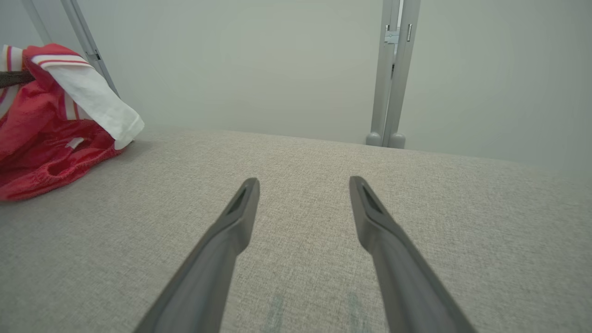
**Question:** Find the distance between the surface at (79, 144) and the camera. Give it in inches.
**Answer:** 12.4

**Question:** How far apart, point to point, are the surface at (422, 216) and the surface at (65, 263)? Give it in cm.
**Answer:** 30.8

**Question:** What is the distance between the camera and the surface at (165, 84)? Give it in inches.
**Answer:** 27.8

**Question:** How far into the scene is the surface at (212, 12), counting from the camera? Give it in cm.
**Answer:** 55.5

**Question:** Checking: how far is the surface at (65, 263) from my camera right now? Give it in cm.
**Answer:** 18.3

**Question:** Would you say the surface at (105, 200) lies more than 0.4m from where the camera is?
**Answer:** Nope.

